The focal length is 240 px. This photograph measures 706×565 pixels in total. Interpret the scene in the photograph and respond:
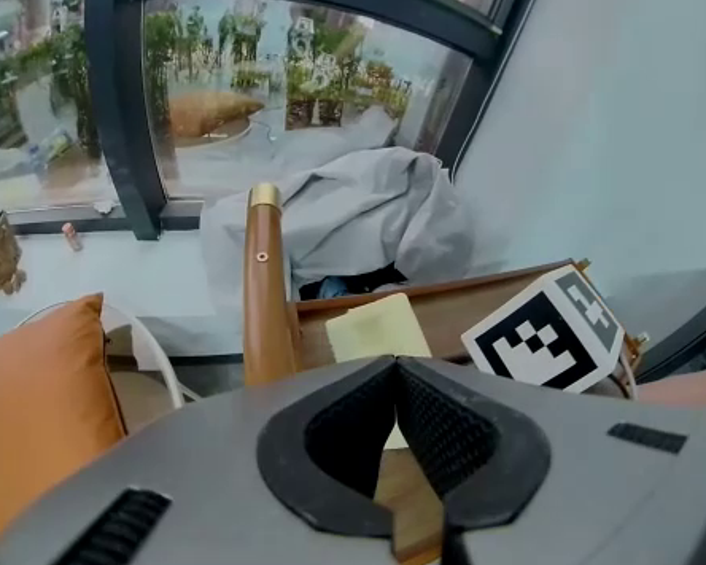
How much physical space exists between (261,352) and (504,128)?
2.208ft

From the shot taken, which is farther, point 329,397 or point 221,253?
point 221,253

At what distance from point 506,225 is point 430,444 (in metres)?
0.623

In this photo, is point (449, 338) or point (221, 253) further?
point (221, 253)

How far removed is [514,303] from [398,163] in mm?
510

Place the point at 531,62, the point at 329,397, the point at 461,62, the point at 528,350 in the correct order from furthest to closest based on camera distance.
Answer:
the point at 461,62, the point at 531,62, the point at 528,350, the point at 329,397

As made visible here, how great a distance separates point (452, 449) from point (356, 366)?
0.049 meters

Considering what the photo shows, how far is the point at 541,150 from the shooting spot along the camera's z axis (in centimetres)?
37.2

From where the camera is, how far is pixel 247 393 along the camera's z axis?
0.270 feet

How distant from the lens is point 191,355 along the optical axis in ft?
2.418

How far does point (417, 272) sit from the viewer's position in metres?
0.542

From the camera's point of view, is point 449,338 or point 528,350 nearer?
point 528,350

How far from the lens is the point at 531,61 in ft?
1.027

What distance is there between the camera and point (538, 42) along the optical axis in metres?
0.276

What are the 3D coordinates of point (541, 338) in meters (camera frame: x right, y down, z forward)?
(0.099, 0.034, 0.107)

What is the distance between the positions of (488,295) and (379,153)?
1.444 ft

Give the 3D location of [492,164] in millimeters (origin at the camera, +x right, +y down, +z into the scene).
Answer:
(361, -303, 513)

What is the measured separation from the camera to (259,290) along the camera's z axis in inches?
5.83

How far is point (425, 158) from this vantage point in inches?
19.44

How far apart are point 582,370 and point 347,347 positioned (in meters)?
0.194

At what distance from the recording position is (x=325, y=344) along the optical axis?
0.273 m

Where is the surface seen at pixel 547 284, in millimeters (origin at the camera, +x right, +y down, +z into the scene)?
(105, 5, 107)

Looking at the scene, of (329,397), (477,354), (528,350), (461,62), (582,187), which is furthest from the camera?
(461,62)
